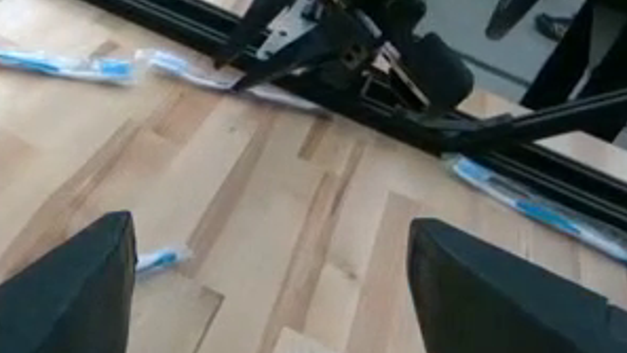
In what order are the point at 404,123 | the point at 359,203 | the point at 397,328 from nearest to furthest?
the point at 397,328
the point at 359,203
the point at 404,123

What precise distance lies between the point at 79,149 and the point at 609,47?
2.497ft

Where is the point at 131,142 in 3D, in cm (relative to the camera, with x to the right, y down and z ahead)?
(-15.1, -2.8, 55.4)

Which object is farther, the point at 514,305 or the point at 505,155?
the point at 505,155

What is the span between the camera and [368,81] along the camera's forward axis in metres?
0.709

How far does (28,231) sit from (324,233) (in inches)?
8.98

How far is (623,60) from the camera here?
992mm

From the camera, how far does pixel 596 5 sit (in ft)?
3.198

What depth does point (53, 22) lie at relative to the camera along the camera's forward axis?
64.4 centimetres

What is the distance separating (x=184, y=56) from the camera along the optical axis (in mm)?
671

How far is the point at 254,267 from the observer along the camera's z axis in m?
0.504

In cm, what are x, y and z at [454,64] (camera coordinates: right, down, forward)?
(7.4, -6.0, 37.6)

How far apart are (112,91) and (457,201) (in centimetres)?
32.8

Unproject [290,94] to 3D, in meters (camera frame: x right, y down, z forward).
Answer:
(-0.025, -0.083, 0.692)

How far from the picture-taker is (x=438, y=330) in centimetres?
10.1

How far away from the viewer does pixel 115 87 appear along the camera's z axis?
60.0 centimetres

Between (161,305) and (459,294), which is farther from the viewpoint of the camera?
(161,305)

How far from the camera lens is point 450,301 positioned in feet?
0.317

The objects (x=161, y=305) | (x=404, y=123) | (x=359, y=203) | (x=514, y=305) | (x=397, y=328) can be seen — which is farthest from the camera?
(x=404, y=123)

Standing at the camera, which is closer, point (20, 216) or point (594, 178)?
point (20, 216)

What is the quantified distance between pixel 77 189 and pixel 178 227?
81 millimetres

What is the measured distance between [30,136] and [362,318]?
0.289 metres

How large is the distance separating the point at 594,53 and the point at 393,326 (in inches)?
26.24
